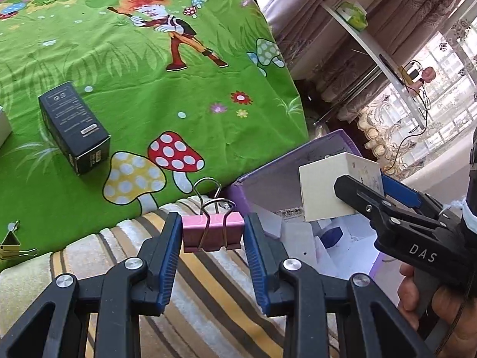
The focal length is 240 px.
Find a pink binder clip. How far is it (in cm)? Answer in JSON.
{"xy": [205, 231], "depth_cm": 11.2}
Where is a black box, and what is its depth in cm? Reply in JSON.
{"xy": [81, 138], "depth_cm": 18.2}
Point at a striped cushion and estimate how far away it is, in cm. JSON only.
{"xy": [212, 339], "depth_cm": 10.4}
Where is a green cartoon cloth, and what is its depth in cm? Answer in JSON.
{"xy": [173, 58], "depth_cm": 33.3}
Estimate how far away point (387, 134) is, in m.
1.33
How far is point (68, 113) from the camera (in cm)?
18.6
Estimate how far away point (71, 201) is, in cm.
18.9
